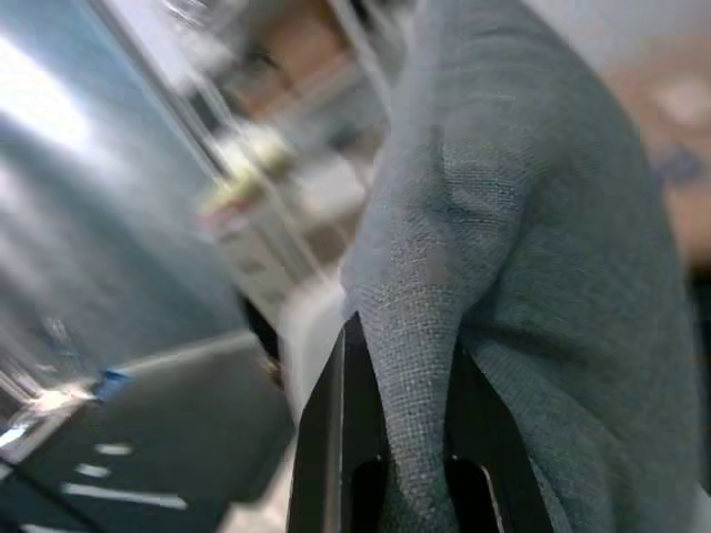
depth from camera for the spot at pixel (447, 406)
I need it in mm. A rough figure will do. 68 mm, roughly.
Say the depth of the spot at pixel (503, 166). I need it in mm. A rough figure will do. Approximately 106 mm.
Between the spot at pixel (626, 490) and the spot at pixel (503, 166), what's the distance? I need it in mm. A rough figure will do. They're about 79 mm apart.
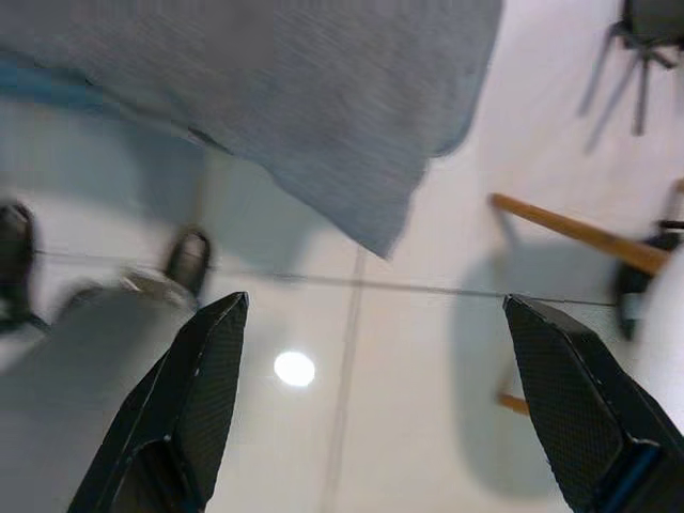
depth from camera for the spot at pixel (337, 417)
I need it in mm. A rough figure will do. 750 mm, roughly.
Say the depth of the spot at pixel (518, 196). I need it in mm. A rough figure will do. Approximately 714 mm.
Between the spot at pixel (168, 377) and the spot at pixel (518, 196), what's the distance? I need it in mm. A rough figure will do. They're about 724 mm apart.
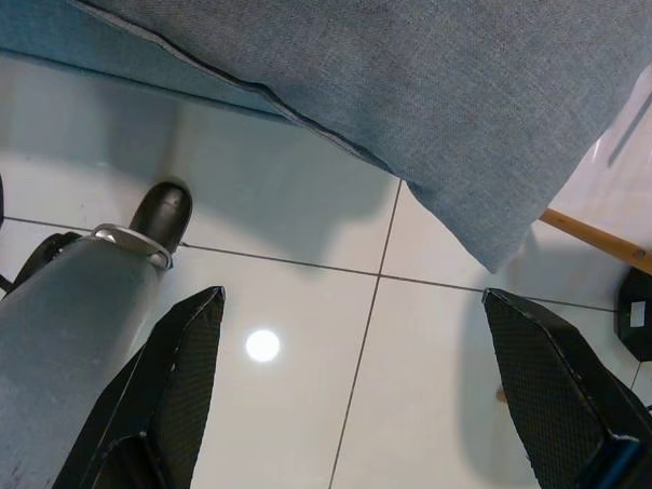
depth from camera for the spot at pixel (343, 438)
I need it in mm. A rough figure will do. 784 mm, roughly.
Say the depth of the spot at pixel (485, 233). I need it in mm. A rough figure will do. Approximately 235 mm.
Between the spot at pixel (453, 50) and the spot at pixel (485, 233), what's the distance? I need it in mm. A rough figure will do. They're about 102 mm apart.
